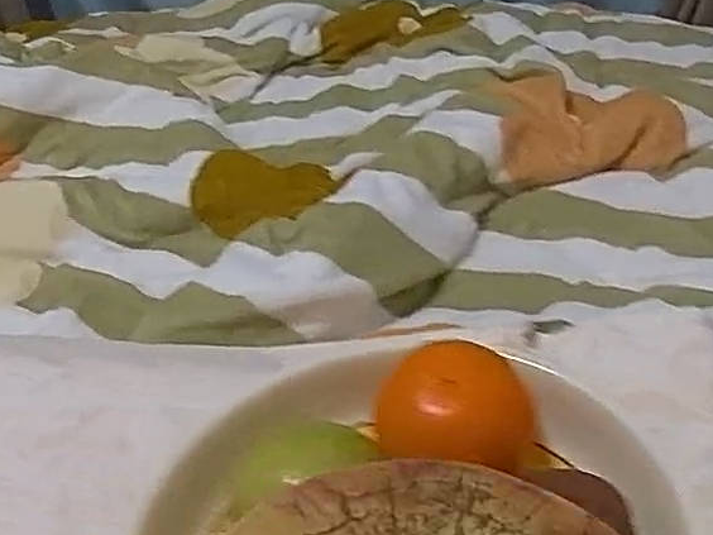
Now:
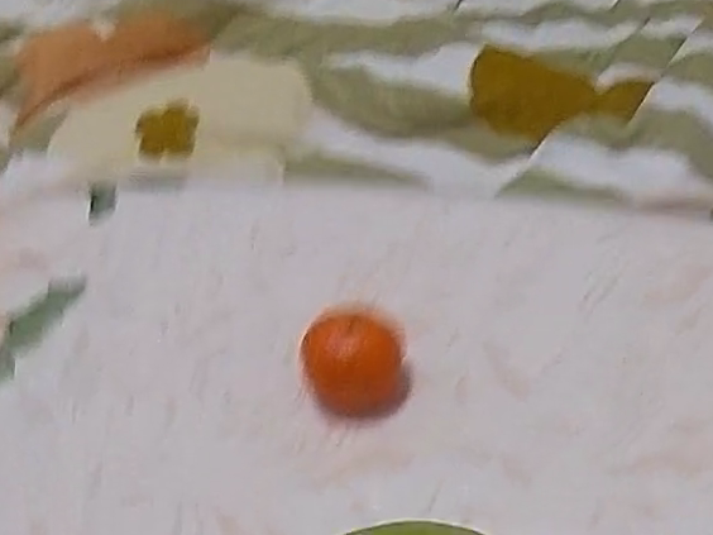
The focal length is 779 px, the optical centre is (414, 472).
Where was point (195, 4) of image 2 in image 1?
[4, 120]
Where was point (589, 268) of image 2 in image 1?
[18, 415]
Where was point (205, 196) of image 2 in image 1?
out of view
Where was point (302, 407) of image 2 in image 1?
out of view
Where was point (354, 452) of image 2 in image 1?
out of view
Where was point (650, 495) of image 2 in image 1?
out of view
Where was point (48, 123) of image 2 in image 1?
out of view
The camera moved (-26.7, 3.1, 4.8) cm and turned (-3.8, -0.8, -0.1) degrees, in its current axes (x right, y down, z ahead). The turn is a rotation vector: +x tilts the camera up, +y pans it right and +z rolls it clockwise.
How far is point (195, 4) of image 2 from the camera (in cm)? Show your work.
Same point in image 1: (4, 120)
Lens distortion: too large to triangulate
Depth ~ 76.5 cm
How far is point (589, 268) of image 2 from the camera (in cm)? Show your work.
Same point in image 1: (18, 415)
Lens distortion: too large to triangulate
Depth ~ 30.7 cm
